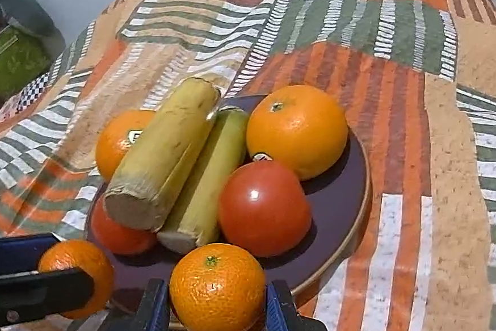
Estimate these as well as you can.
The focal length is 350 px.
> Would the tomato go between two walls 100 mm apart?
Yes.
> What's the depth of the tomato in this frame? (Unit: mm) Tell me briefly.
From the lens, the tomato is about 166 mm away.
